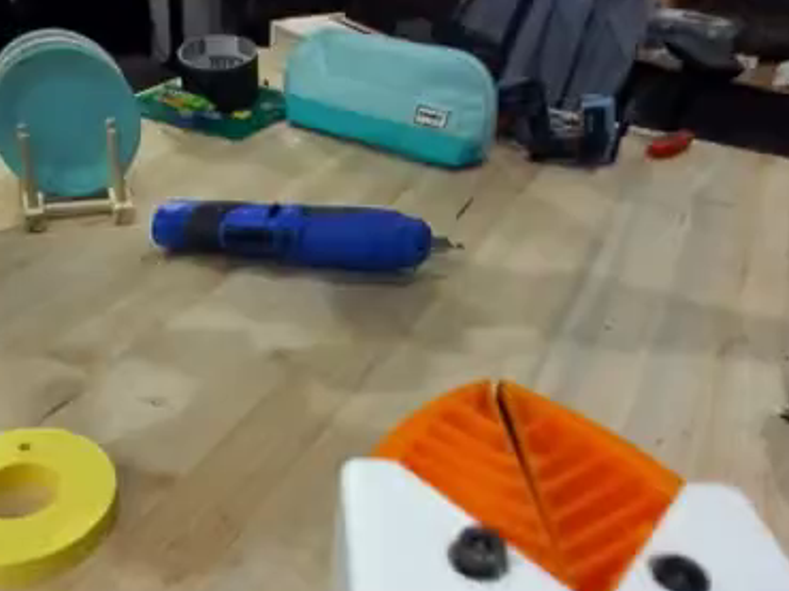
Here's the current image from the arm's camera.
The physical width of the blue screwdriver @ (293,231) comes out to 4.3 cm.
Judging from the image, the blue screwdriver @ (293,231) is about 20.8 cm long.
